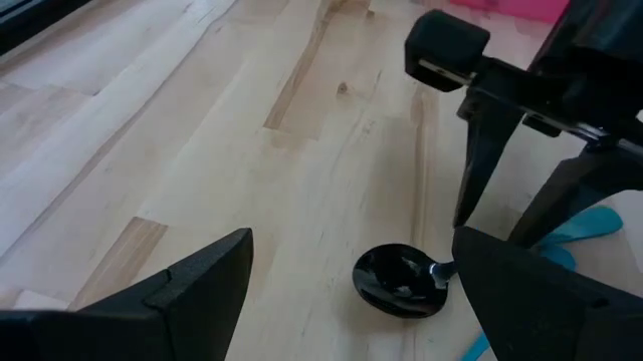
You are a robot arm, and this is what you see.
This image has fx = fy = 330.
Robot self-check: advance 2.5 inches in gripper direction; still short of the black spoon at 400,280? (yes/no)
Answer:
no
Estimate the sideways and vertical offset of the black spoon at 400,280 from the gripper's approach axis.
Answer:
right: 1.1 inches, down: 1.7 inches
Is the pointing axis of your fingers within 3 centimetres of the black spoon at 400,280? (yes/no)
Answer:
no
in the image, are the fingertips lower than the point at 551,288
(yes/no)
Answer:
no
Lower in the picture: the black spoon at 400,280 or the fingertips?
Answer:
the black spoon at 400,280
